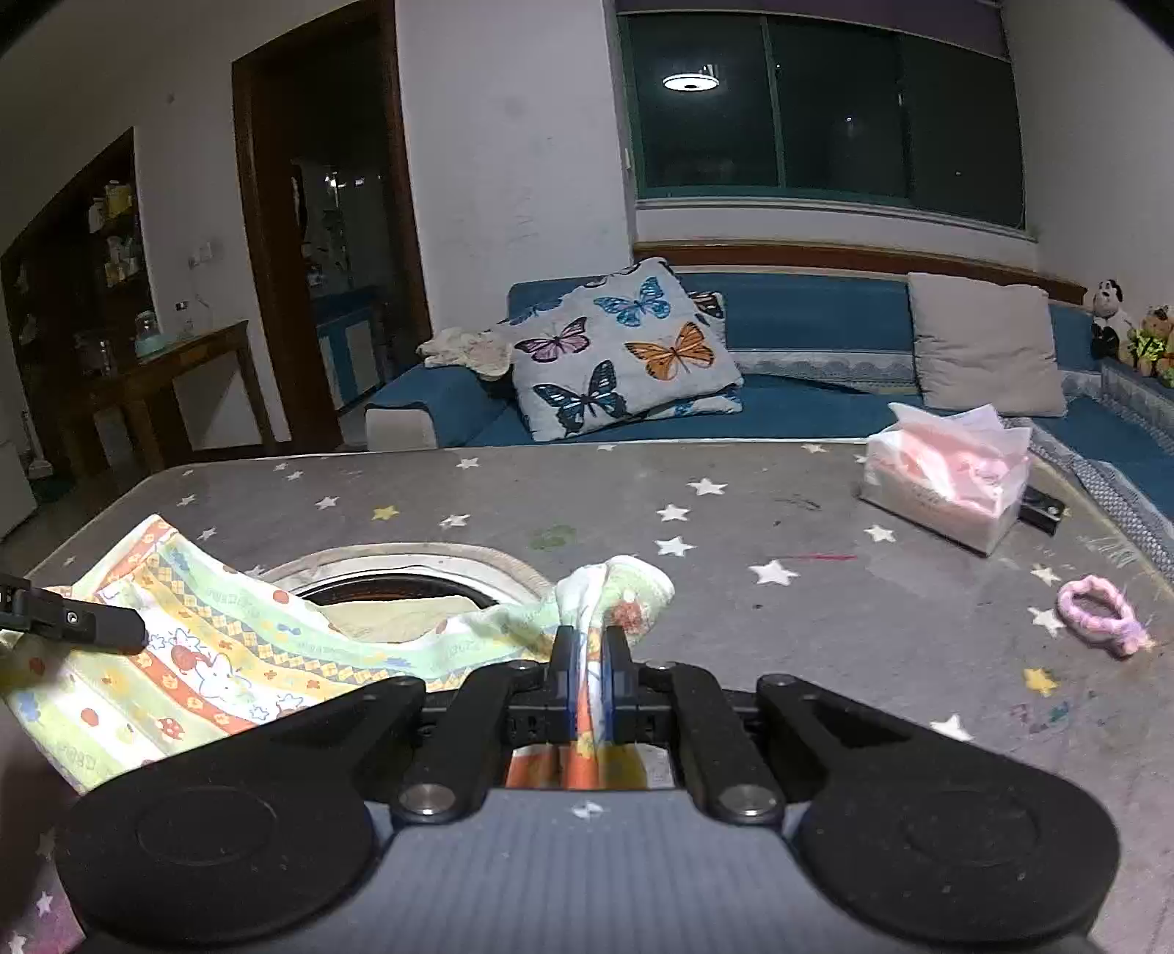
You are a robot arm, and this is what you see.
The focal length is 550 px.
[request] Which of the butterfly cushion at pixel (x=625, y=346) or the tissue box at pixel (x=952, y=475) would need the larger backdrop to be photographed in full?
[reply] the butterfly cushion
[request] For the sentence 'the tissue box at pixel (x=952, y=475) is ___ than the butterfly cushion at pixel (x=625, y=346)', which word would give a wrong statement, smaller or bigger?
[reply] bigger
